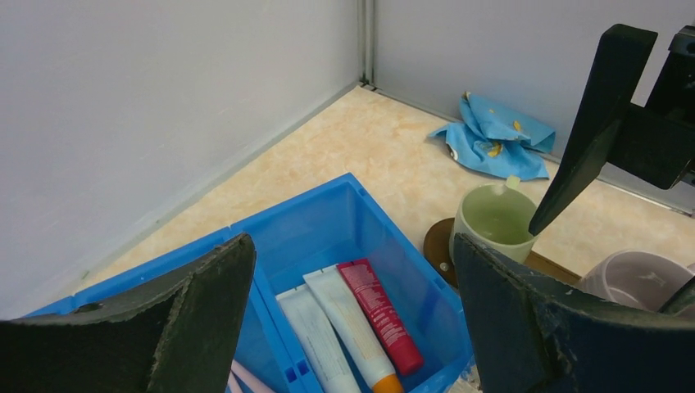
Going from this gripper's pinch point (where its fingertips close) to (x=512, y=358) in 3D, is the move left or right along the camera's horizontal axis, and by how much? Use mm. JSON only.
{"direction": "right", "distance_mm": 42}

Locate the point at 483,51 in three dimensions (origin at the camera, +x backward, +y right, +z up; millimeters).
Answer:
(-633, 233, 260)

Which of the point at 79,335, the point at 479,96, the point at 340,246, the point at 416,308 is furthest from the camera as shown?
the point at 479,96

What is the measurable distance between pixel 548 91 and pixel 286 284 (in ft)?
1.758

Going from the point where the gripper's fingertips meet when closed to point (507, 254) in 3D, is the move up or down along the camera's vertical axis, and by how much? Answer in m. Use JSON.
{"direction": "down", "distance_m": 0.039}

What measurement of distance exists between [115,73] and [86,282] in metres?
0.276

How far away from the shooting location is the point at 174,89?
48.8cm

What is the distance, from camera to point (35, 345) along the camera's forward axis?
4.8 centimetres

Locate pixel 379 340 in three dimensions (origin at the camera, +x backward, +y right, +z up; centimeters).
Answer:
(-38.9, 2.8, -15.8)

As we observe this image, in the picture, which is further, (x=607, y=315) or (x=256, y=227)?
(x=256, y=227)

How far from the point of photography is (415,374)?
36.8 centimetres

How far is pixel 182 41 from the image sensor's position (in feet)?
1.531

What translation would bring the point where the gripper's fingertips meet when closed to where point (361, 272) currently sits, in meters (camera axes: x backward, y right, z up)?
(-0.293, 0.009, -0.075)

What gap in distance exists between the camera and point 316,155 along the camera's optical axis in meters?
0.620

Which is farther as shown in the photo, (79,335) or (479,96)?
(479,96)

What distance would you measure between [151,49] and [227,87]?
0.412 ft

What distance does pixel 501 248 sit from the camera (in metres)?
0.350

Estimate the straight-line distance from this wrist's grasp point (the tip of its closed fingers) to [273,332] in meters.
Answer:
0.193

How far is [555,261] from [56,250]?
655 mm

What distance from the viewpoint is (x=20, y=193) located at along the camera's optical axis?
399mm

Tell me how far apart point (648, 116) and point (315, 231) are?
0.339m

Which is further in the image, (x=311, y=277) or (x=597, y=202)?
(x=597, y=202)

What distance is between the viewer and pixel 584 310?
0.232 ft

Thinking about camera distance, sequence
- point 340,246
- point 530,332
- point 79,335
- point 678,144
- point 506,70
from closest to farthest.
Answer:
point 79,335
point 530,332
point 678,144
point 340,246
point 506,70

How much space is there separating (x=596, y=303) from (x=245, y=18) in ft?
1.884

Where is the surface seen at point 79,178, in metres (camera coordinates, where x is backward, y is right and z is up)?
(-0.441, -0.346, 0.023)

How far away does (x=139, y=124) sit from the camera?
0.470 m
